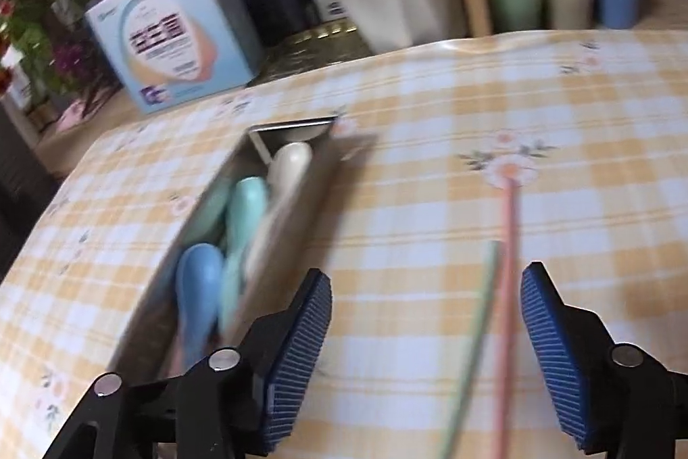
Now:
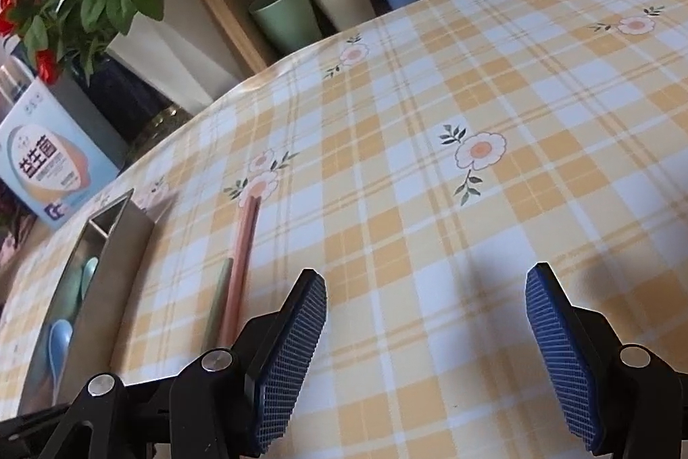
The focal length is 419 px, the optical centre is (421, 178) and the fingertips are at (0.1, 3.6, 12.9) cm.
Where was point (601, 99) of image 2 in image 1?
out of view
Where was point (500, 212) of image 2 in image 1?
out of view
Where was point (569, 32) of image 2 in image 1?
out of view
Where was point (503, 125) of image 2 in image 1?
out of view
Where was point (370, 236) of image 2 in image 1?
[660, 262]
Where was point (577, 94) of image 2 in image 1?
out of view
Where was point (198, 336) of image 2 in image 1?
[457, 318]
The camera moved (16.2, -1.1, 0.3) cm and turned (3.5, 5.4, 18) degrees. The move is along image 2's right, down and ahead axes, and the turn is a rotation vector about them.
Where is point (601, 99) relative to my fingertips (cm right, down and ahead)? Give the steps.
Same point in image 1: out of view, so can't triangulate
Estimated depth ≈ 23.2 cm
Right of the camera ≈ 10.8 cm
Down from the camera ≈ -4.7 cm
Offset = (right, down, depth) - fingertips = (10.8, -4.7, 23.2) - (0.1, 3.6, 12.9) = (10.7, -8.3, 10.3) cm
Between the fingers? no
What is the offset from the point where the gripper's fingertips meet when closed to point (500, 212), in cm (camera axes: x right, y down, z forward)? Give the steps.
Same point in image 1: out of view, so can't triangulate
Estimated depth ≈ 20.3 cm
Right of the camera = (x - centre x) * depth / focal length = (500 - 421) * 20.3 / 419 = 3.8 cm
Down from the camera = (y - centre y) * depth / focal length = (212 - 178) * 20.3 / 419 = 1.6 cm
Offset = (right, down, depth) - fingertips = (3.8, 1.6, 20.3) - (0.1, 3.6, 12.9) = (3.7, -2.0, 7.4) cm
Between the fingers? no
